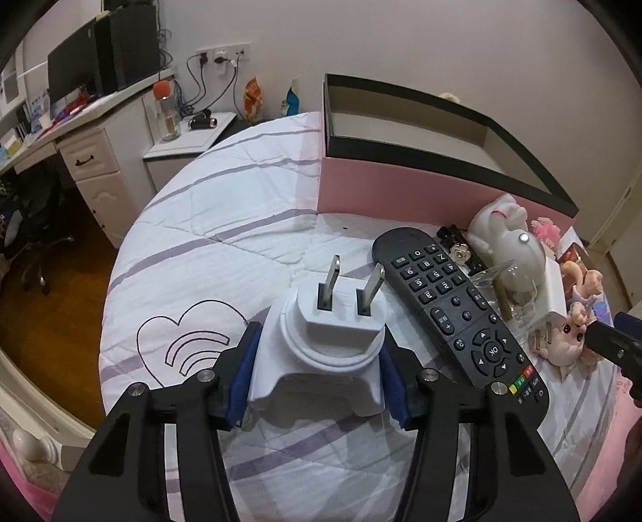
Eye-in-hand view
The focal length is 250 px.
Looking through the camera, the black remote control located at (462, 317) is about 110 mm away.
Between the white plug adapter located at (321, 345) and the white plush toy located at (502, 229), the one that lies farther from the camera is the white plush toy.
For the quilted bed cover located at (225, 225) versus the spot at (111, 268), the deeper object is the spot at (111, 268).
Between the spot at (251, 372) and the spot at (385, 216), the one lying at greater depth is the spot at (385, 216).
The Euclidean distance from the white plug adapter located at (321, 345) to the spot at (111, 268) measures 1321 mm.
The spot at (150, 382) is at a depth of 92 mm.
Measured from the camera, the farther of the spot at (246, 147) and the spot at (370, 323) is the spot at (246, 147).
